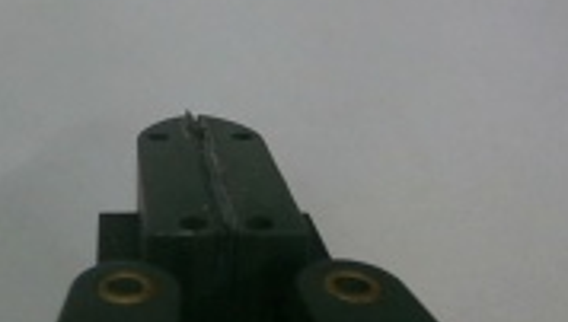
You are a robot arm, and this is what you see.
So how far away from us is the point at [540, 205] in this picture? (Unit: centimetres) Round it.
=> 17 centimetres
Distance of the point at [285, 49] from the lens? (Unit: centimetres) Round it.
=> 17 centimetres
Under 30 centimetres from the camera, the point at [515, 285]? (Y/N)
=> Y
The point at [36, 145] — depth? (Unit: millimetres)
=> 141 millimetres
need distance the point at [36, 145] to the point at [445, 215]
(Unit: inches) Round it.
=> 4 inches
